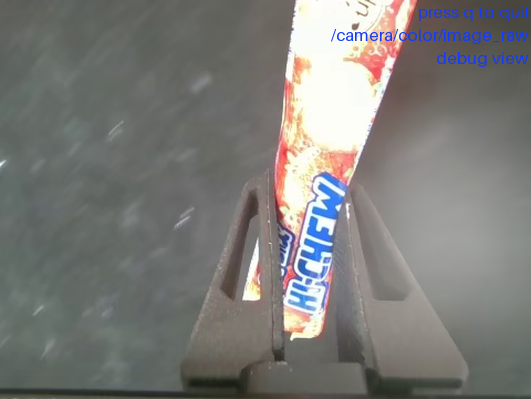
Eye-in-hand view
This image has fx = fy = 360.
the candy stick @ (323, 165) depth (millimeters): 98
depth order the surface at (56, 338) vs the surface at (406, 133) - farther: surface at (56, 338)
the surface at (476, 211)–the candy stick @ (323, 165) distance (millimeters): 137
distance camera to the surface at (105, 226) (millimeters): 200
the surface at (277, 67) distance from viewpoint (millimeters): 174
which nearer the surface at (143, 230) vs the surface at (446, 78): surface at (446, 78)
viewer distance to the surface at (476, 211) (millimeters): 192
